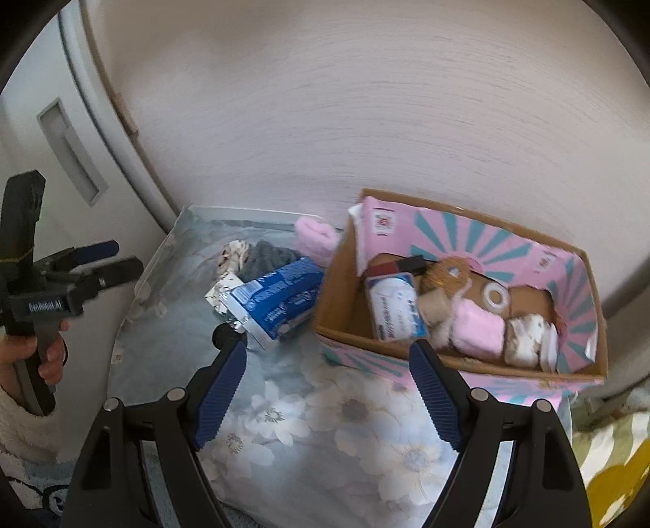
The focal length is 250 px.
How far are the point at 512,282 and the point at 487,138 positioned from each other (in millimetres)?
192

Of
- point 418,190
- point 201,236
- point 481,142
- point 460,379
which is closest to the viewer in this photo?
point 460,379

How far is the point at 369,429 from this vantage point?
0.234 m

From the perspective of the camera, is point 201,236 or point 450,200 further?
point 201,236

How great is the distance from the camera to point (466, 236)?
0.829 ft

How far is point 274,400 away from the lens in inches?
10.56

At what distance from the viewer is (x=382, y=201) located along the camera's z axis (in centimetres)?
26.8

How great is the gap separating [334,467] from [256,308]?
0.198 meters

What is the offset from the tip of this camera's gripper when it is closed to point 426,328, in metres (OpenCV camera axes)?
(0.105, 0.021, 0.110)

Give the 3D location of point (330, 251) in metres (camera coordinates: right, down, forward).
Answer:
(0.010, -0.030, 0.338)

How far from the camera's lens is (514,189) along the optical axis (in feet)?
0.671

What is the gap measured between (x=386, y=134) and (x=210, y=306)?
331 millimetres

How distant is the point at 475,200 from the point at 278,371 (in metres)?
0.311

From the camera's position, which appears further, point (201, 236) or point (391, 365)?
point (201, 236)

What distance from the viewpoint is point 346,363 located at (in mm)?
260

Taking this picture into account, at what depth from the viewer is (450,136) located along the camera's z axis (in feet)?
0.640

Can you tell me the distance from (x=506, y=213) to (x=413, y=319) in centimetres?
17.2

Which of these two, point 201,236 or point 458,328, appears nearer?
point 458,328

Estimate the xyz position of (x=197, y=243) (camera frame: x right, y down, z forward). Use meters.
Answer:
(-0.235, -0.056, 0.420)

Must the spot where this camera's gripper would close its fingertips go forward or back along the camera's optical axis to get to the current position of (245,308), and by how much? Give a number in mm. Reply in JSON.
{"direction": "forward", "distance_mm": 114}

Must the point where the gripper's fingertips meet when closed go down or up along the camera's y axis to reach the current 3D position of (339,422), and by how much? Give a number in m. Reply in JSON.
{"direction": "down", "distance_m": 0.131}

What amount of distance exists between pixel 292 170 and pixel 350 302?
0.178 metres

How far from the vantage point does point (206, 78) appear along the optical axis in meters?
0.190

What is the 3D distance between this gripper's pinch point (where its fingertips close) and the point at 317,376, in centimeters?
17.4

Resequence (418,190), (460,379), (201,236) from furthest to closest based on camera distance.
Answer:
(201,236) > (418,190) > (460,379)

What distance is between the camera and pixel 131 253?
35.9 cm

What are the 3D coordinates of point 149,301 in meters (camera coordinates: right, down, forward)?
(-0.302, 0.048, 0.355)
